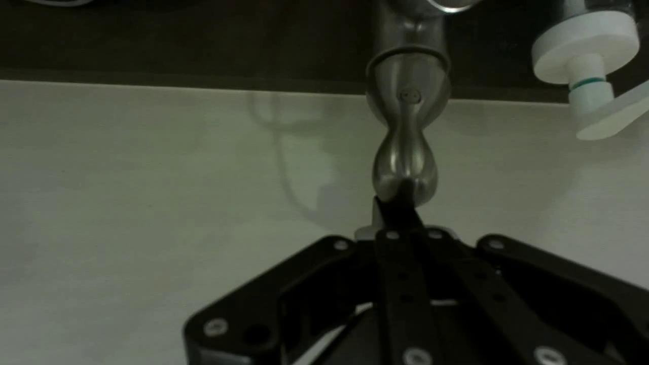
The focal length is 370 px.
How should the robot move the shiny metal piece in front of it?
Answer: Gently, without forcing it
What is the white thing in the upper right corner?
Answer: A pump dispenser top
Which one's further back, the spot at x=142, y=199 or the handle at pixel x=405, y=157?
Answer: The spot at x=142, y=199 is the farther one.
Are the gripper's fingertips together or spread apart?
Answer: The fingertips are together.
